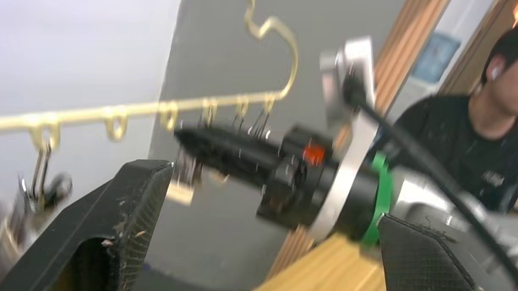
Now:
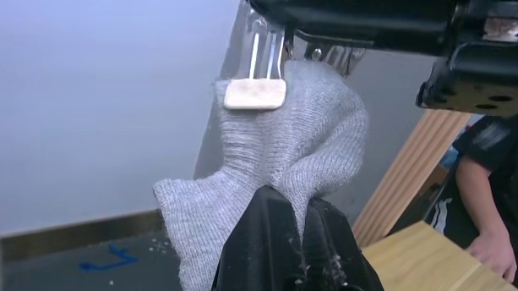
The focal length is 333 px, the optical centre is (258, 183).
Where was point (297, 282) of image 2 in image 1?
on the gripper
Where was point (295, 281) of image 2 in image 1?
on the gripper
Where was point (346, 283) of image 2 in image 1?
on the gripper
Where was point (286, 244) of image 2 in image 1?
on the gripper
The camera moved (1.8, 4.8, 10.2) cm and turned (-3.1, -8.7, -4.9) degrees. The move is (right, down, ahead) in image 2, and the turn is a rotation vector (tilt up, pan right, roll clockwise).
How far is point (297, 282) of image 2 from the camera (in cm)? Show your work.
In image 1: it moves with the camera, so can't triangulate
Depth by eye ≈ 6.1 cm
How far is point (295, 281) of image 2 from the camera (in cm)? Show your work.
In image 1: it moves with the camera, so can't triangulate
Depth by eye ≈ 6.1 cm
